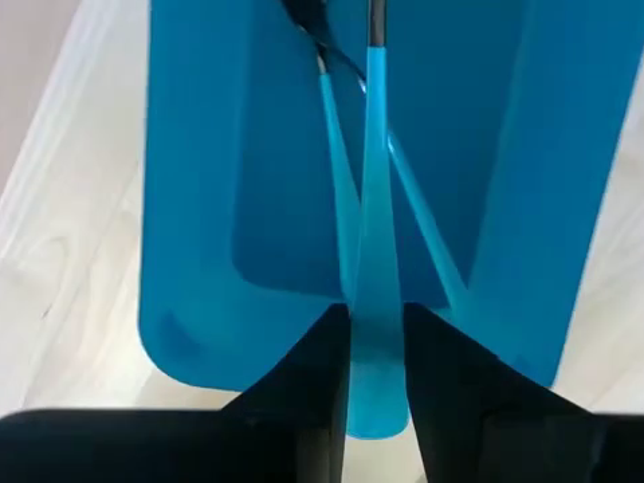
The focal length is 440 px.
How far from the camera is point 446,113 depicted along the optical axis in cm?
17.4

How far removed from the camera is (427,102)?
6.81 inches

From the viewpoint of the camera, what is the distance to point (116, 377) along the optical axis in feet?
0.69

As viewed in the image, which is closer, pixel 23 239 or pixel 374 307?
pixel 374 307

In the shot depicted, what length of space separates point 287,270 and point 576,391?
14.7 centimetres

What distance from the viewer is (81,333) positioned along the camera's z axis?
20.7cm

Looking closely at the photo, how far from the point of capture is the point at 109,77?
17.9cm

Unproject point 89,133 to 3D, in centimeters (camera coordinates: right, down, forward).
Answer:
(-9.8, -4.6, 18.5)

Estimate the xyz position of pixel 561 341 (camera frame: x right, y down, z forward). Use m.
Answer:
(0.071, 0.030, 0.126)

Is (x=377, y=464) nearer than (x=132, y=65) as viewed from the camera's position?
No

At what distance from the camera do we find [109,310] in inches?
8.02

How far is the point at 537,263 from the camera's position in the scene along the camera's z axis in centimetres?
13.9

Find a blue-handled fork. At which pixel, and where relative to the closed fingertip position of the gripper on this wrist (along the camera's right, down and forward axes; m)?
(372,201), offset (-0.001, -0.029, -0.009)

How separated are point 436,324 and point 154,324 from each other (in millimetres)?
89

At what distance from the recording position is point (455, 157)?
17.7 centimetres

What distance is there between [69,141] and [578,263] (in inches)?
7.81

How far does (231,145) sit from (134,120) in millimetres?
45

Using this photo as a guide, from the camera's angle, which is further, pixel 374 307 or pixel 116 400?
pixel 116 400
